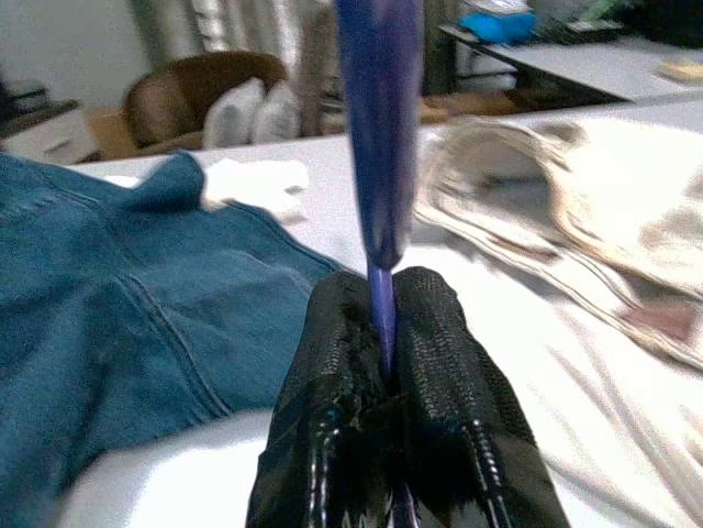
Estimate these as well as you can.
The range offset of the spot at pixel [602, 241] beyond the spot at pixel [165, 487] is 6.8 cm.
Relative to the camera, the spot at pixel [452, 294] sits at a depth of 8.1 cm.
As for the spot at pixel [330, 334] and the spot at pixel [116, 271], the farther away is the spot at pixel [116, 271].
The camera sees the spot at pixel [483, 171] at a depth of 37.1 cm.
Seen from the camera, the spot at pixel [668, 482] lies at a depth of 19.5 cm.
The direct distance between the spot at pixel [165, 487] and the spot at pixel [668, 482] works out to 23.4 cm.
